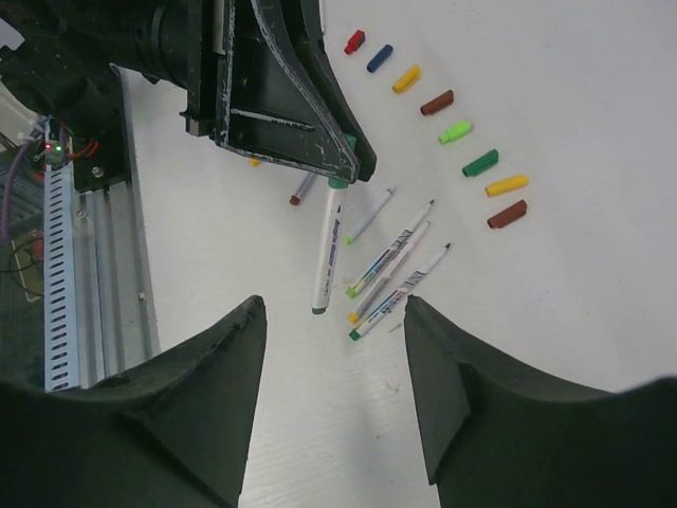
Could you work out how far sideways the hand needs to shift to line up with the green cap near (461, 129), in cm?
13.5 centimetres to the right
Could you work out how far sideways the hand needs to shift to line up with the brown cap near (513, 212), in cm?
17.4 centimetres to the right
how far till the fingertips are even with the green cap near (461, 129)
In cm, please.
about 31.4 centimetres
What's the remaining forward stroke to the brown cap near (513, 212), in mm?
about 213 millimetres
